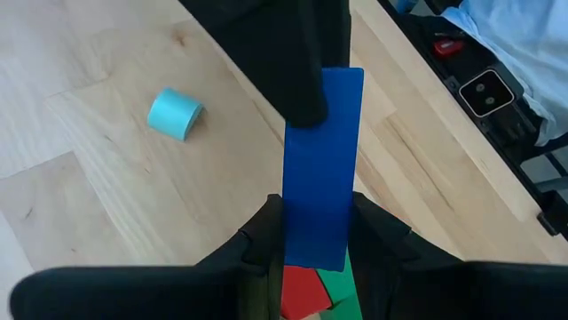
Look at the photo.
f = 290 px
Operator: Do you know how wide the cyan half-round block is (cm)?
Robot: 3.2 cm
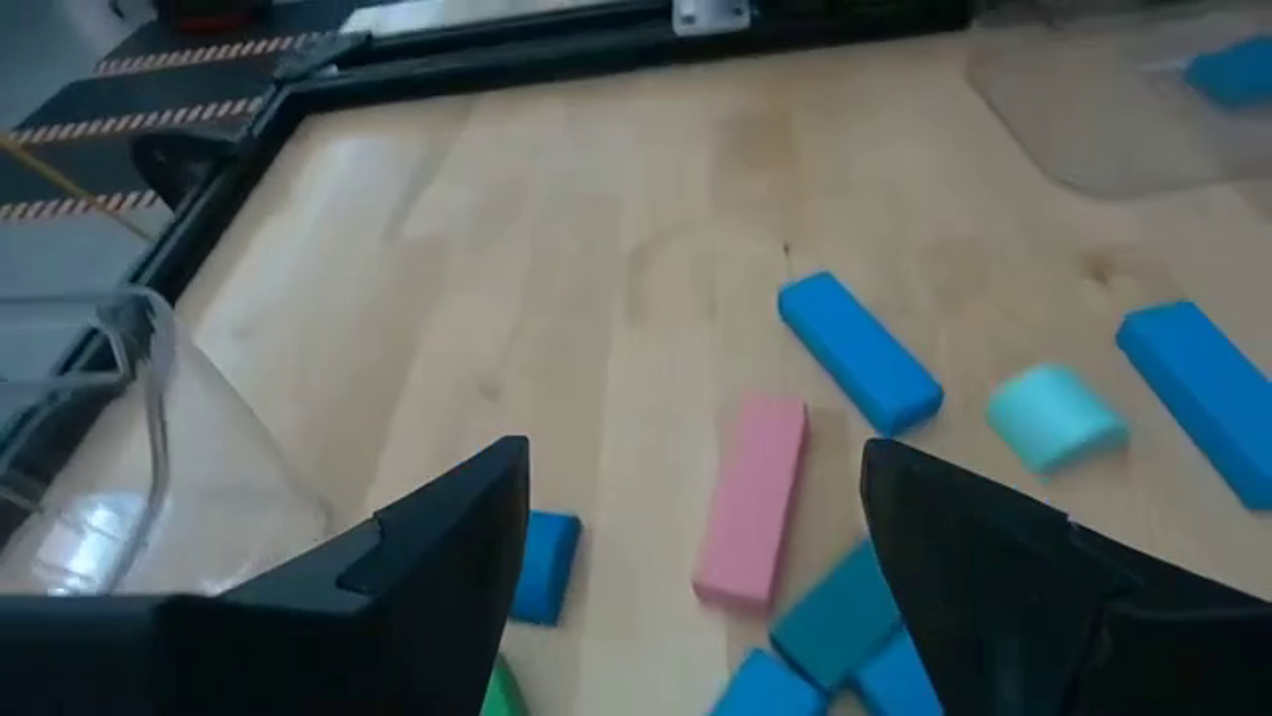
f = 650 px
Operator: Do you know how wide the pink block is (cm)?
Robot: 2.4 cm
